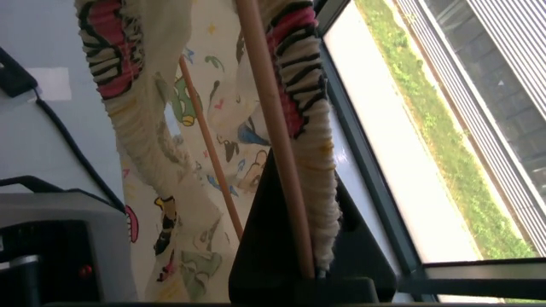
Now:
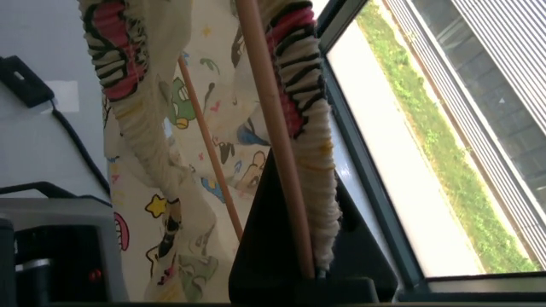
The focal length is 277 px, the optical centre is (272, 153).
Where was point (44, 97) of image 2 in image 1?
[27, 86]
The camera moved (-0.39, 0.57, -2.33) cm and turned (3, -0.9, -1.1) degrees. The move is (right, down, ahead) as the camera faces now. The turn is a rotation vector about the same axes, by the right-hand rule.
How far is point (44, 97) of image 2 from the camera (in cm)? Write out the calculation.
Match in image 1: (27, 86)
Lens distortion: too large to triangulate
Depth by eye ≈ 107.6 cm
